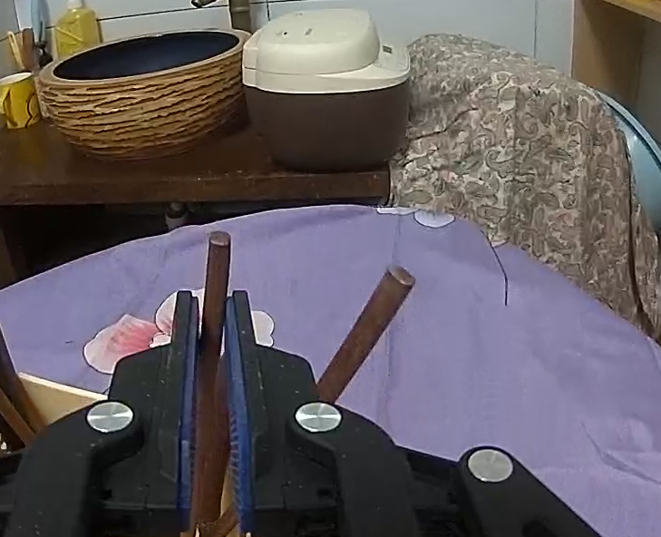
[request] What's the distance from my viewpoint to point <159, 97>, in inches?
[reply] 29.6
[request] How far does the camera sit from point <471, 527>, in inches?
[reply] 2.7
[request] What's the 3D distance point <471, 527> to point <581, 318>, in inches?
[reply] 18.3
[request] Determine the distance from point <501, 307> to point <159, 97>. [inches]
[reply] 21.9
[request] the depth at point <501, 307>, in inches?
[reply] 19.6
[request] Given 10 inches, is point <311, 117> nearer the camera than that? Yes or no?
[reply] no
